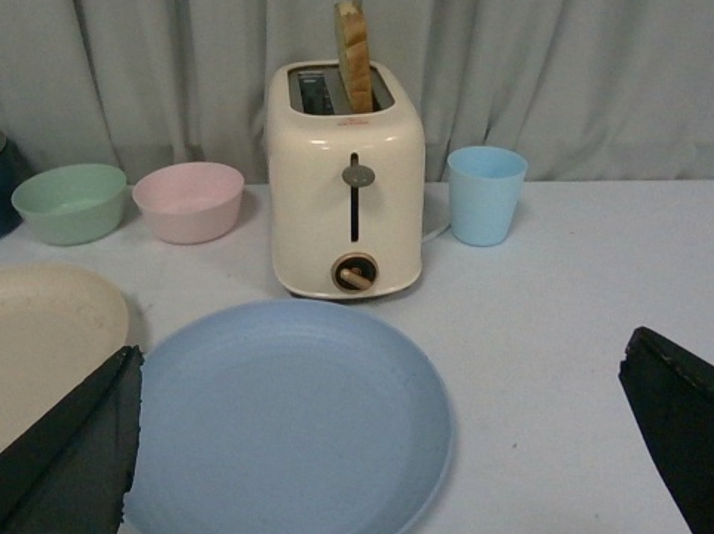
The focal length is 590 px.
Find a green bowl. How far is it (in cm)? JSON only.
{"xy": [45, 198], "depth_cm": 65.1}
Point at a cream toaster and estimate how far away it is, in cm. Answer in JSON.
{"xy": [347, 172], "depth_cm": 44.1}
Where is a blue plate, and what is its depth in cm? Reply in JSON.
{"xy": [298, 425], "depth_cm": 40.1}
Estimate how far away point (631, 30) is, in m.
0.596
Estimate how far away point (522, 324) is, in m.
0.495
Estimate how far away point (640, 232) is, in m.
0.612
